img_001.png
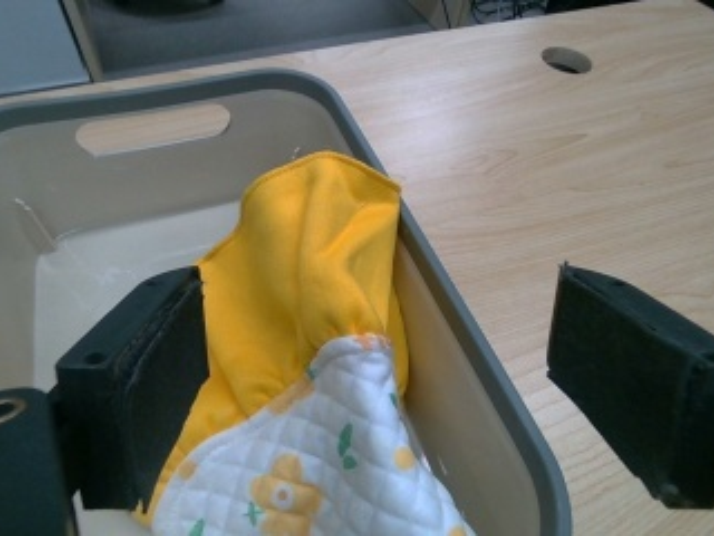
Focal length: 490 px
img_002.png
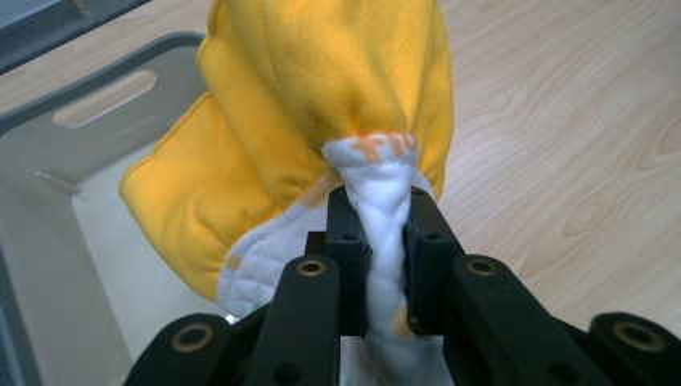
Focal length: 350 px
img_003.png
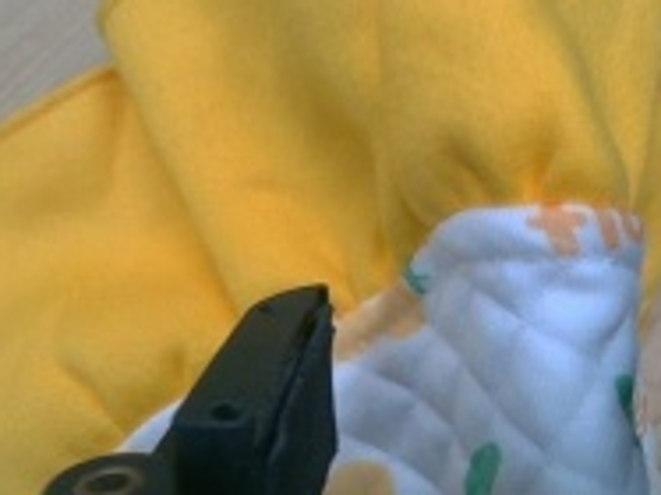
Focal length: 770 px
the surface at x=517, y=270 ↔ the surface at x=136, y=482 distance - 2 inches
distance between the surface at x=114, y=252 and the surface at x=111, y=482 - 4 inches
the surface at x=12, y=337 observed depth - 6 inches
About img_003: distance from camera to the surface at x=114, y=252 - 6 inches
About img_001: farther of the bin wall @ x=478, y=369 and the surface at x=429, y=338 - the surface at x=429, y=338
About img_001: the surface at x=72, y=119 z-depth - 10 inches
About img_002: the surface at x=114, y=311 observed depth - 11 inches
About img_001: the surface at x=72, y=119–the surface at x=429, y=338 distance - 8 inches
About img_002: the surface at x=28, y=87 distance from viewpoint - 15 inches
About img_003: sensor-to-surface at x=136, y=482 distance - 3 inches
